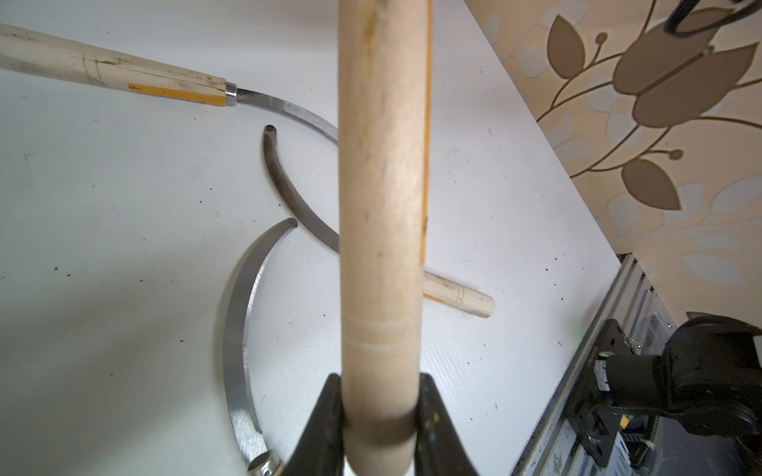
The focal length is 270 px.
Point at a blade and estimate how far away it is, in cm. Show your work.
Pixel: (308, 217)
Edge pixels: (263, 137), (326, 245)
Size in pixels = √((326 - 263)² + (245 - 137)²) = 125 px
Physical size ≈ 10.9 cm
Depth = focal length × physical size / size in pixels = 270 × 10.9 / 125 = 23.5 cm
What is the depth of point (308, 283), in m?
0.221
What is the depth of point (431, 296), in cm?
25.8
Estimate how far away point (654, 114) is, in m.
0.461
